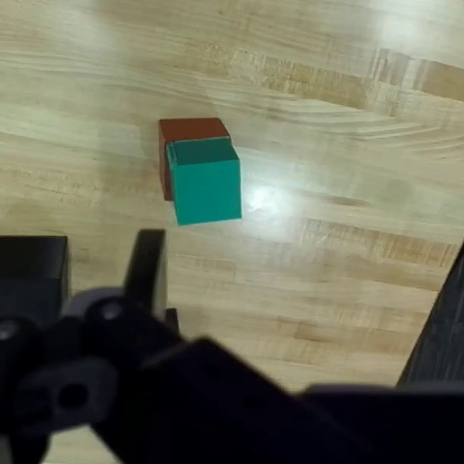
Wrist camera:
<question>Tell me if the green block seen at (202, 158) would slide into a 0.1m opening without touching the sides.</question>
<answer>yes</answer>
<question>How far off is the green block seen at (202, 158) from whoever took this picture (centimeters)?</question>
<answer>38.4cm</answer>
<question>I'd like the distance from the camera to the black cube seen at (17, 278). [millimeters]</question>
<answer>422mm</answer>
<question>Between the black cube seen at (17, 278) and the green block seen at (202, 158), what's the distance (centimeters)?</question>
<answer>16.6cm</answer>
